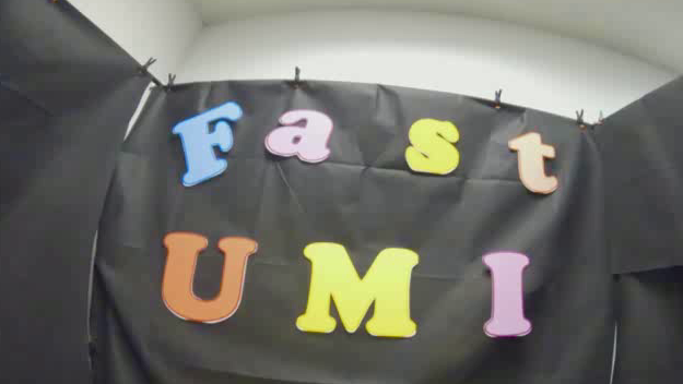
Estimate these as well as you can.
Query: dist pixel (x=133, y=375) to pixel (x=557, y=361)?
A. 140 centimeters
B. 568 centimeters
C. 283 centimeters
Result: A
Query: Distance of pixel (x=246, y=258) relative to pixel (x=570, y=248)?
A. 60 centimeters
B. 192 centimeters
C. 108 centimeters
D. 34 centimeters
Result: C
Query: camera distance: pixel (x=557, y=361) less than pixel (x=551, y=106)?
A. No
B. Yes
Result: B
Query: What depth would a depth sensor at the camera report for pixel (x=133, y=375)?
A. 163 centimeters
B. 91 centimeters
Result: B
Query: Tell me the distance from the camera to pixel (x=246, y=258).
A. 74 centimeters
B. 50 centimeters
C. 109 centimeters
Result: C
